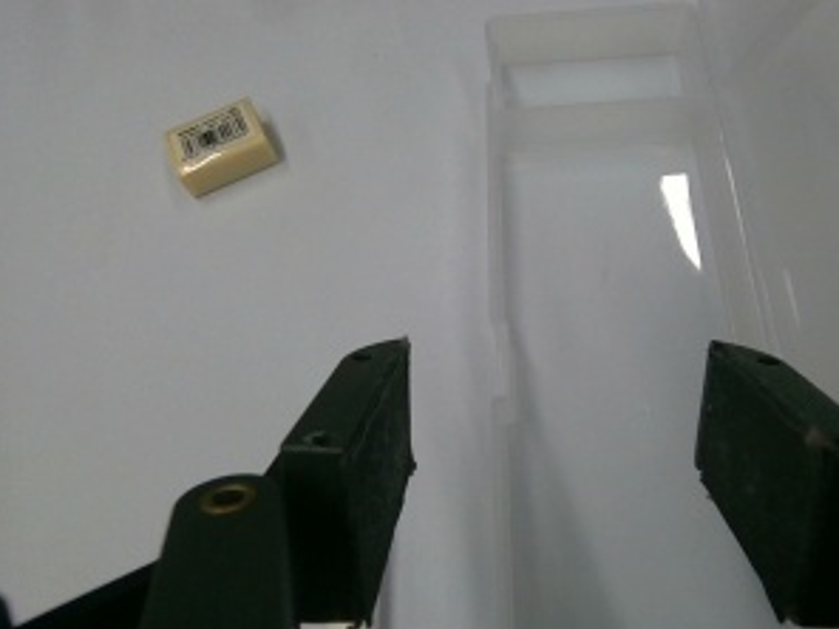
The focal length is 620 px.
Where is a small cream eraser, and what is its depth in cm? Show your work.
Pixel: (228, 145)
Edges: (173, 169), (266, 127)
Size in the image = √((266 - 173)² + (169 - 127)²) = 102 px
Physical size ≈ 3.4 cm
Depth = focal length × physical size / size in the image = 620 × 3.4 / 102 = 20.7 cm
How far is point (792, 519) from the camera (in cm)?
7.4
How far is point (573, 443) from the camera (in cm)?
17.1
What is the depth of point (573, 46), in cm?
23.0
